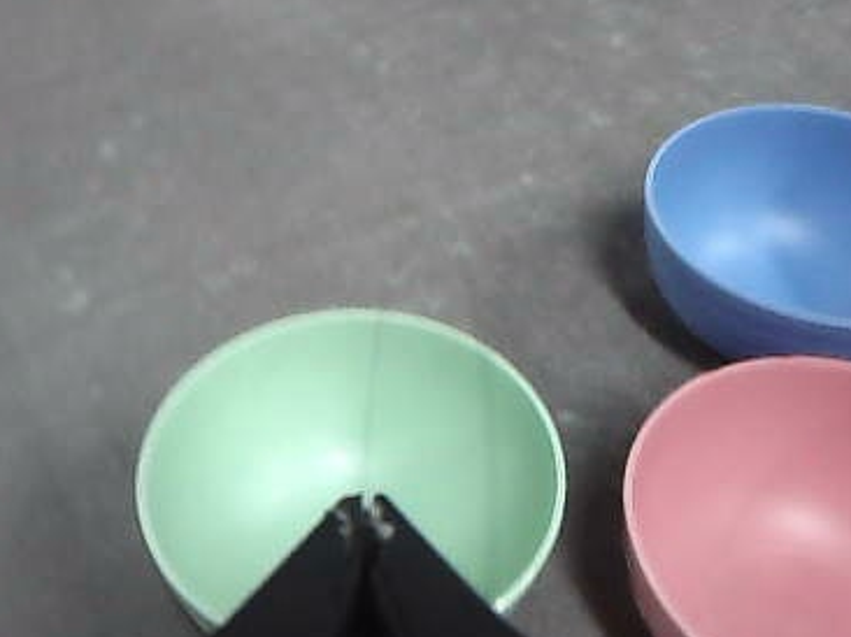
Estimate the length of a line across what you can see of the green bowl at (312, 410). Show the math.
True span ≈ 14.9 cm
Edges: (137, 475), (562, 452)
Span in pixels = √((562 - 137)² + (475 - 452)²) = 426 px
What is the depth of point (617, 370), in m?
0.495
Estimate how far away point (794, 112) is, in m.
0.518
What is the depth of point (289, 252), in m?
0.552
